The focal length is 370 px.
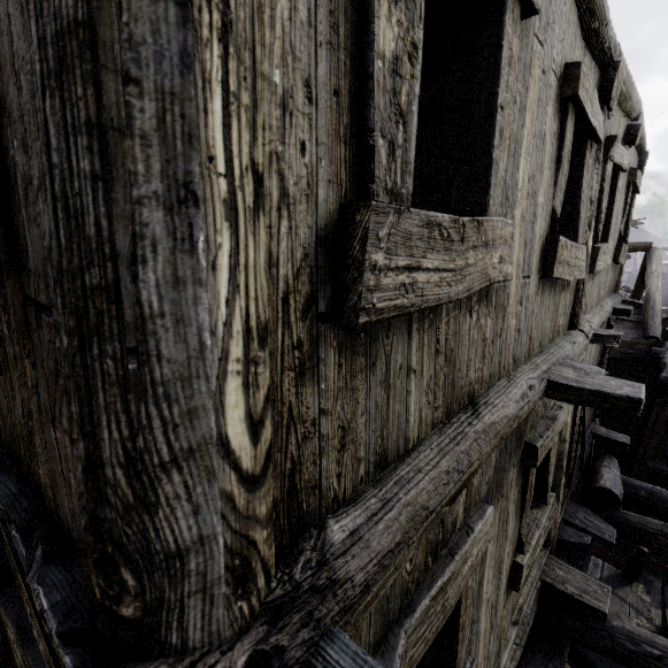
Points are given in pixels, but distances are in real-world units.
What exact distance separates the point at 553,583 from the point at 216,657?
4970 mm

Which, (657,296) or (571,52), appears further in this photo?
(657,296)

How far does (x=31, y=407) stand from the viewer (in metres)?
1.05

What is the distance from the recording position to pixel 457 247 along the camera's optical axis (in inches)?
54.0

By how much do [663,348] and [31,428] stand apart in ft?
52.5

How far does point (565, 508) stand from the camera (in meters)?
5.34

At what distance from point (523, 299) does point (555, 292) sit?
3.70ft

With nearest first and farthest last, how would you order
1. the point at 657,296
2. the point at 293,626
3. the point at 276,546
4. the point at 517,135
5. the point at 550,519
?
the point at 293,626, the point at 276,546, the point at 517,135, the point at 550,519, the point at 657,296

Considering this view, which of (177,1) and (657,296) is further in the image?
(657,296)

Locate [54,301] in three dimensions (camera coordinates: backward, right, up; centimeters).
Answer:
(-67, -52, 6)

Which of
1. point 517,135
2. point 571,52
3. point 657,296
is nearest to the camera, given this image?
point 517,135

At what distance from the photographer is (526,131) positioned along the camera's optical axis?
207 cm

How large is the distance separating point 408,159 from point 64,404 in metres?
1.07

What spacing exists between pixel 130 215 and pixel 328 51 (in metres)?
0.63

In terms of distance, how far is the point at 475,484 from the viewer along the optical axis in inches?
84.3

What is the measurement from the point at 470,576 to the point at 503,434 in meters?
0.79

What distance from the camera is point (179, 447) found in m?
0.64

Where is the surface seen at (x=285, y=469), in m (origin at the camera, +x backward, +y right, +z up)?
(-0.91, -0.12, -0.33)

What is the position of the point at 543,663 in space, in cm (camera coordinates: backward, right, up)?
(-407, 228, -360)

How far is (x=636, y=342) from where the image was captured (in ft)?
42.3

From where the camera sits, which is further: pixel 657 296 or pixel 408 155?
pixel 657 296

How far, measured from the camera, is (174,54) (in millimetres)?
554

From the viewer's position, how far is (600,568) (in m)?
8.34
